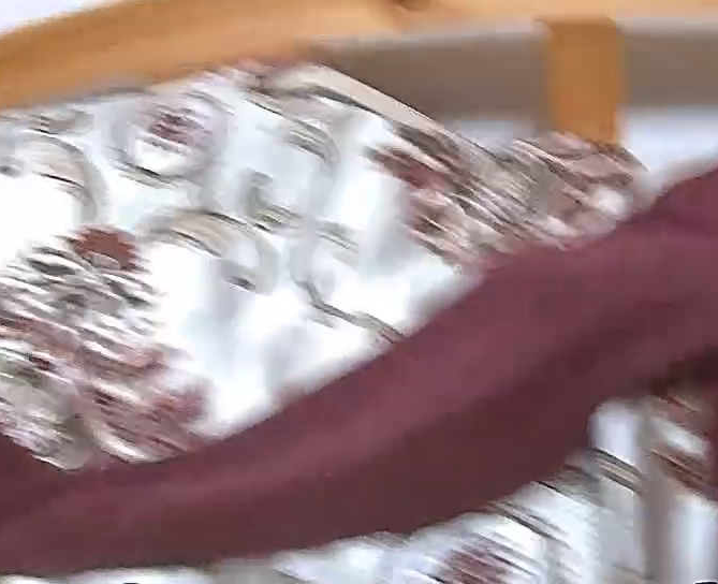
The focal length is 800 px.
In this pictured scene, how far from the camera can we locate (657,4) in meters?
0.458

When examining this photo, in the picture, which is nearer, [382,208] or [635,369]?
[635,369]

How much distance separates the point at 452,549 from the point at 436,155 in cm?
27.7

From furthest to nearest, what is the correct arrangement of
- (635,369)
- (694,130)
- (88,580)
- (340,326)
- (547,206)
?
(694,130) → (547,206) → (340,326) → (635,369) → (88,580)

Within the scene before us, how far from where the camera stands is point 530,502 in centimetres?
27.0

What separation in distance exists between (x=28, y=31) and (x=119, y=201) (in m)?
0.209

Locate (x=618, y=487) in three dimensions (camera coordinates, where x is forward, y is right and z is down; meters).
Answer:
(0.255, 0.087, 0.065)

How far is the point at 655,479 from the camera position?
25.8cm

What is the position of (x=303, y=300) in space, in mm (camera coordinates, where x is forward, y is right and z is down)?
(400, -28, 4)

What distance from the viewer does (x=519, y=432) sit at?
283mm

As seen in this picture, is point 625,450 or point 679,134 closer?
point 625,450

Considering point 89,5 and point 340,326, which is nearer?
point 340,326

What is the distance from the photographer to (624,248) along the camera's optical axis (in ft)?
1.171

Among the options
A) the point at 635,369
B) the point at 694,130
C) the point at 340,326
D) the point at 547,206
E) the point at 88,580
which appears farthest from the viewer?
the point at 694,130

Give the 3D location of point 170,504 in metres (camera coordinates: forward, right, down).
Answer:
(0.275, -0.068, 0.074)

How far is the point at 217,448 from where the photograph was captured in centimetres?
30.1

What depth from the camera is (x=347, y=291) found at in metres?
0.409

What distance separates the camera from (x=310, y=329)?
1.251 feet

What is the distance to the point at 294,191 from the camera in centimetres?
44.1

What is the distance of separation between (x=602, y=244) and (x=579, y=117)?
0.159 meters

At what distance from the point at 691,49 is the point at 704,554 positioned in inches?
14.65

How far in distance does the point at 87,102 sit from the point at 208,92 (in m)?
0.074

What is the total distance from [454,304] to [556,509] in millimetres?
111
